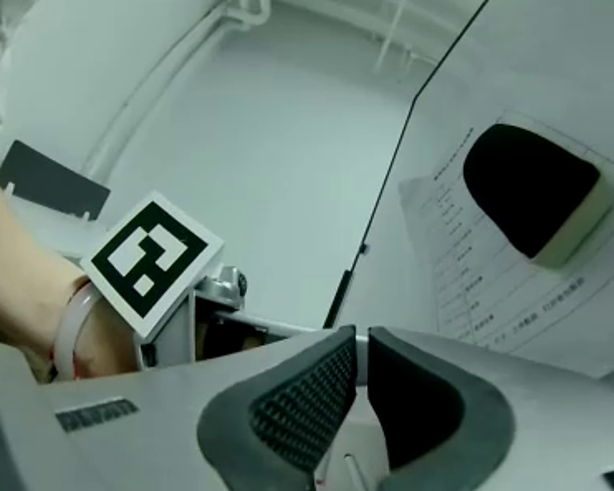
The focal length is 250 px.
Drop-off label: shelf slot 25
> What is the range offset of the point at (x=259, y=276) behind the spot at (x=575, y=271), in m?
I'd say 1.72 m.
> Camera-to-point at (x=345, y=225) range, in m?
That's 1.82 m.
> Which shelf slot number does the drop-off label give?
Slot 25
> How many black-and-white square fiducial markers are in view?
Just one
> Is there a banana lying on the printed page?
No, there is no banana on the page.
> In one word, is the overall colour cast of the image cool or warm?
Cool
